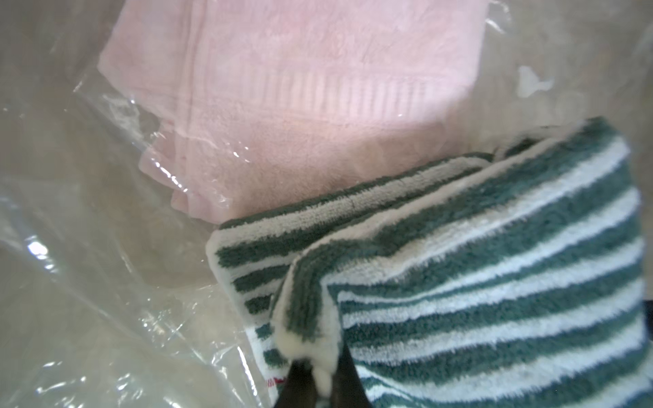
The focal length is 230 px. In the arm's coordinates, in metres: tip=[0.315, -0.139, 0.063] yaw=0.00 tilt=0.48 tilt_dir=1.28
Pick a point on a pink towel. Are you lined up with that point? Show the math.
Pink towel: pixel (304, 98)
Going straight down, the gripper lands at: (313, 283)
Gap right in the picture: about -0.007 m
Gap up in the picture: about 0.099 m
Picture right, in the arm's axes = (cos(yaw), sin(yaw)) = (cos(0.00), sin(0.00)) = (1.000, 0.000)
Picture up, in the arm's axes = (-sin(yaw), cos(yaw)) = (0.000, 1.000)
Move = gap right * picture right + gap up * picture up = -0.007 * (1.000, 0.000) + 0.099 * (0.000, 1.000) = (-0.007, 0.099) m
New position = tip + move = (0.315, -0.139) + (-0.007, 0.099) = (0.308, -0.040) m
Length of the move = sqrt((-0.007)^2 + 0.099^2) = 0.099 m
Lined up (within 0.02 m)? 0.099 >= 0.02, so no
